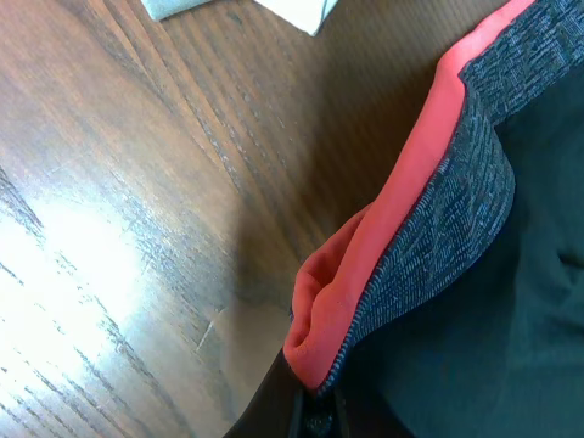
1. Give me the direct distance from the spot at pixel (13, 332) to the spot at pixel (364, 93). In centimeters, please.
17.5 cm.
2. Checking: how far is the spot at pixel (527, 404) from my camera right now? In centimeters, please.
19.9 cm.
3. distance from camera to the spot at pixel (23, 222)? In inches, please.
6.1 in.
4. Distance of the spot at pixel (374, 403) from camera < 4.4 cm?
No.
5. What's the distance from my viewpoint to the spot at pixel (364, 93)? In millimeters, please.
182 mm.
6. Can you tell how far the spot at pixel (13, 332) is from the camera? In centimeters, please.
15.8 cm.
